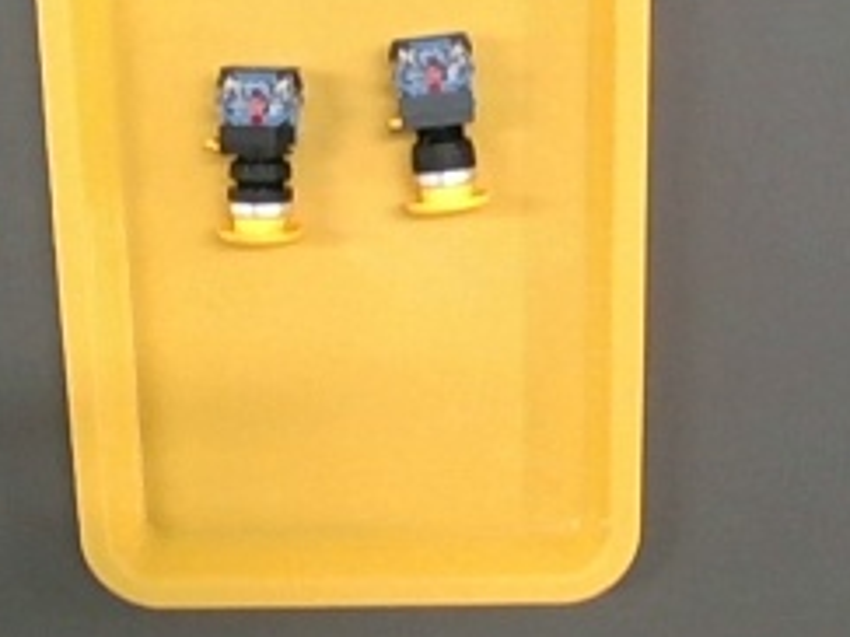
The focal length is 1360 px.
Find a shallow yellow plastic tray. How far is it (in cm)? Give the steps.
Pixel: (379, 411)
Edges: (57, 246), (641, 246)
Size in pixels = 641 - 57 = 584 px
Actual size ~ 26.5 cm
Depth = focal length * actual size / size in pixels = 1360 * 26.5 / 584 = 61.7 cm
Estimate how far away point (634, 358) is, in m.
0.63
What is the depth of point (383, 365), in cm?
65.3
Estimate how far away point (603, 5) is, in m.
0.60
